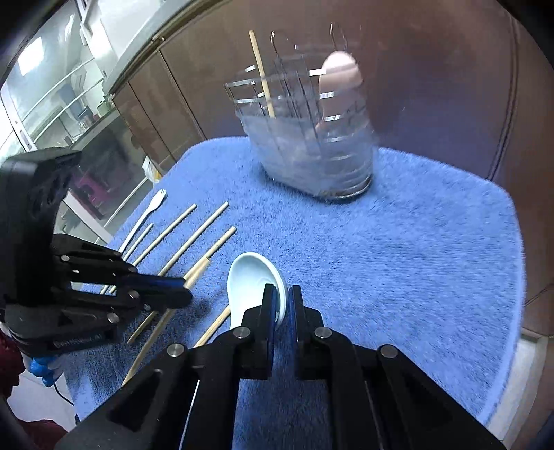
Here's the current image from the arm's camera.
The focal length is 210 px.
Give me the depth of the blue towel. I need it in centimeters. 14.9 centimetres
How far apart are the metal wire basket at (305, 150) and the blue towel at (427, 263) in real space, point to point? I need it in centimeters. 14.4 centimetres
